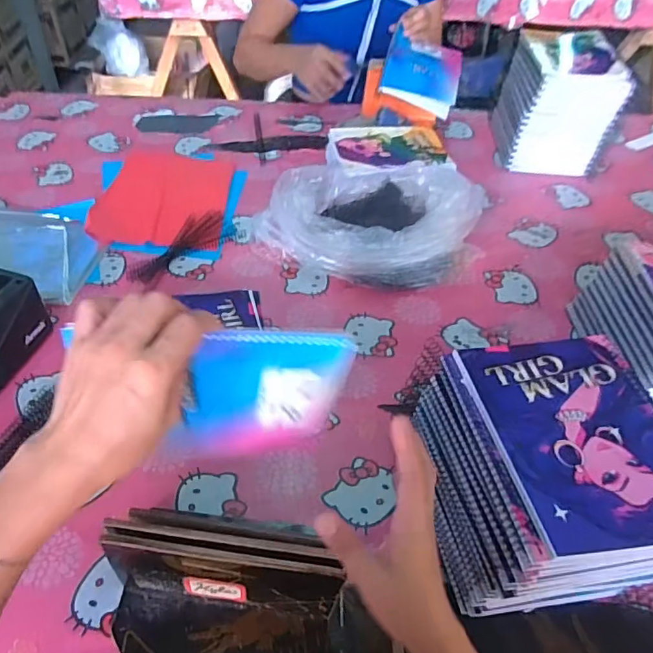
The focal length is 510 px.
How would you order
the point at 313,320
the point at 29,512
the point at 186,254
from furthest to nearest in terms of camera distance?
the point at 186,254
the point at 313,320
the point at 29,512

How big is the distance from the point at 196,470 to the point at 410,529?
284 millimetres

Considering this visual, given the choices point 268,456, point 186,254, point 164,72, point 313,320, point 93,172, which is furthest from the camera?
point 164,72

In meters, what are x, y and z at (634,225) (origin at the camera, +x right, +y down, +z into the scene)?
(0.546, -0.167, 1.042)

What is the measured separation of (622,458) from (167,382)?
36.0cm

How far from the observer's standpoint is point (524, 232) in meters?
0.971

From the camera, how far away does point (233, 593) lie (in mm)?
411

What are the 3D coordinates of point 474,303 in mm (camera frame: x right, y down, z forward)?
(218, -26, 821)

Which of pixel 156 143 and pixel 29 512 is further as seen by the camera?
pixel 156 143

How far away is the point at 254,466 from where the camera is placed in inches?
22.28

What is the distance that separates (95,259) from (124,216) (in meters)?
0.117

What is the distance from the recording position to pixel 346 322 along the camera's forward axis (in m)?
0.753

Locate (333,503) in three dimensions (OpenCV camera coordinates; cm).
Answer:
(0.7, 19.7, 54.0)

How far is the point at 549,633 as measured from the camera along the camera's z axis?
1.547ft

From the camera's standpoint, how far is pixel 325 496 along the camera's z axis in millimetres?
545

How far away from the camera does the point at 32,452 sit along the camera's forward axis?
0.282 m

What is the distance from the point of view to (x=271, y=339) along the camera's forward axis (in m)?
0.364

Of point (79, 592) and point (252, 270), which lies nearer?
point (79, 592)

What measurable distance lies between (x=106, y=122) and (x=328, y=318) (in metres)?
0.751

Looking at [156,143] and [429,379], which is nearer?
[429,379]

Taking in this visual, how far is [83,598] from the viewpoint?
0.432 m

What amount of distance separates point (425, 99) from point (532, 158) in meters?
0.237

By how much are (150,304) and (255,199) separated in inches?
27.22
